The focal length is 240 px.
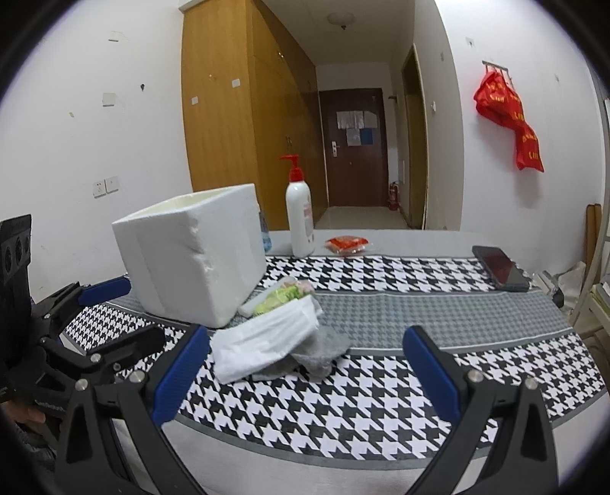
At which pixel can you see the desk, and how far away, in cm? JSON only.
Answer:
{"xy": [381, 400], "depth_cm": 17.5}

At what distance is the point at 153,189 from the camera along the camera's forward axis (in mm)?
1229

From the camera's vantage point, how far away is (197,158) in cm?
149.1

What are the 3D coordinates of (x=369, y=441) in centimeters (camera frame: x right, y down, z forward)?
(5.1, 14.5, 13.9)

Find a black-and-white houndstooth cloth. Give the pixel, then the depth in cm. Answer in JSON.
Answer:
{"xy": [343, 385], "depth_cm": 19.7}

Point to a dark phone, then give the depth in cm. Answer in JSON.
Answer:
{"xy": [500, 269], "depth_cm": 31.4}

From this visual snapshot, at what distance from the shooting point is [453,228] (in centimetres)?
128.7

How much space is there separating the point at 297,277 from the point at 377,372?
22.7cm

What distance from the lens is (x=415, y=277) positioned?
0.352 meters

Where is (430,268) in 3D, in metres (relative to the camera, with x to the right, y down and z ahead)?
(0.222, 0.016, 0.373)

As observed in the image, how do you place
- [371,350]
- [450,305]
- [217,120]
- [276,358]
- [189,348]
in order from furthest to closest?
[217,120] > [450,305] > [371,350] > [276,358] > [189,348]

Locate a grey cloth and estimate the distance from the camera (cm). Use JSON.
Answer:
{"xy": [324, 352], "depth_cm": 20.7}

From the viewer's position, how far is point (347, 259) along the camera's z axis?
432 mm

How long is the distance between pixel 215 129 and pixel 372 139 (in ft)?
9.104

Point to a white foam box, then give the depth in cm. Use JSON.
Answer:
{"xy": [191, 251], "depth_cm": 23.9}

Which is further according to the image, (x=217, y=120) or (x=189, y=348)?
(x=217, y=120)

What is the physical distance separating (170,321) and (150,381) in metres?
0.292

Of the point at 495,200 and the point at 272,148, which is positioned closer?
the point at 495,200

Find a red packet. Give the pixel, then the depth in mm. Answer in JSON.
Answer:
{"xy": [347, 244], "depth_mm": 447}

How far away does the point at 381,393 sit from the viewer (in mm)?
181

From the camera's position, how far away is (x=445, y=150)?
126.8cm

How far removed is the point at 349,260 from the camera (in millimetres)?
428

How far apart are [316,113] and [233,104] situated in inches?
88.43
